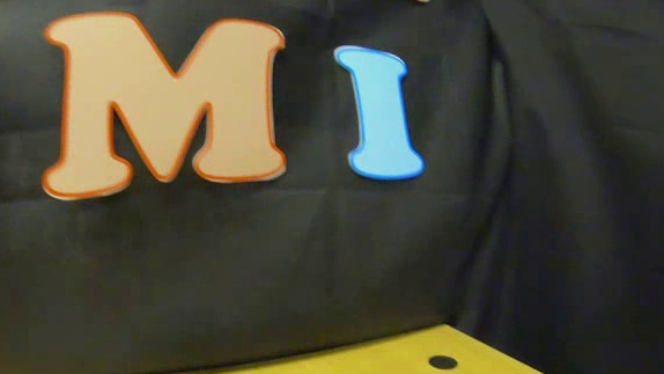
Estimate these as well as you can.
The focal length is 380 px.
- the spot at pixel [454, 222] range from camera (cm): 73
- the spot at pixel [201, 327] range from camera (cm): 48
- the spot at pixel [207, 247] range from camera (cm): 49
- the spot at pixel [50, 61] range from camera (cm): 37
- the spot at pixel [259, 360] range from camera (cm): 54
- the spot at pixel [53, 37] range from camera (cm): 36
